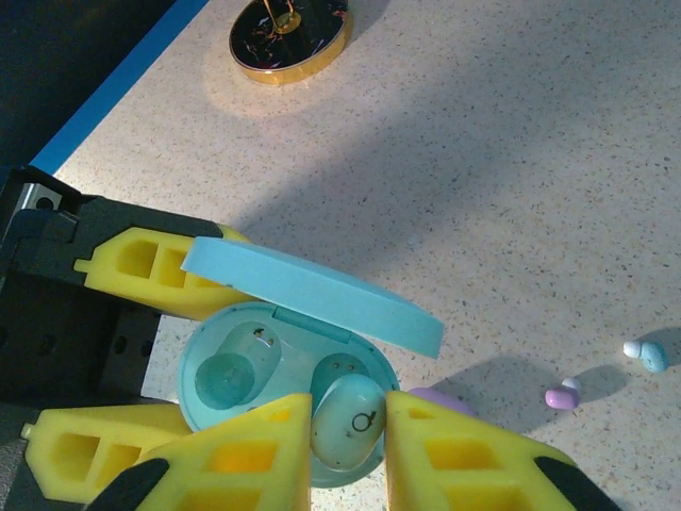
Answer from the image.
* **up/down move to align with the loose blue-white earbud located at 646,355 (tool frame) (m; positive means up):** -0.112
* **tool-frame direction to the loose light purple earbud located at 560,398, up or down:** down
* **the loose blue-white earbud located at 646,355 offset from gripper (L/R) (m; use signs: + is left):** -0.208
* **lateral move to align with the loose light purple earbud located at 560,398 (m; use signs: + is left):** -0.149
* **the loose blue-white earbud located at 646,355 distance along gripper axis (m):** 0.159
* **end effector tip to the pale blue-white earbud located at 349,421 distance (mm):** 6
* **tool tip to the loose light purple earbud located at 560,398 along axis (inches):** 5.8
